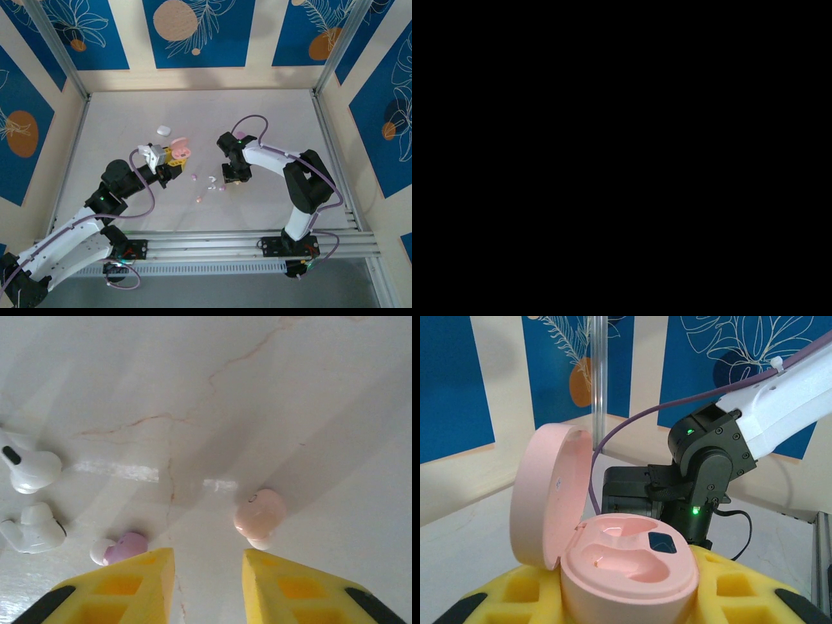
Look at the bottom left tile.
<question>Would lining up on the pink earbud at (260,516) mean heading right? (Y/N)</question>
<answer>Y</answer>
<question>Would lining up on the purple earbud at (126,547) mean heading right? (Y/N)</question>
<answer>N</answer>
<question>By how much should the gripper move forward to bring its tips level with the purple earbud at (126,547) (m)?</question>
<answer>0.014</answer>
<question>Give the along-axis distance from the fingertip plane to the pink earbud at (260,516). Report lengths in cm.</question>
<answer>1.5</answer>
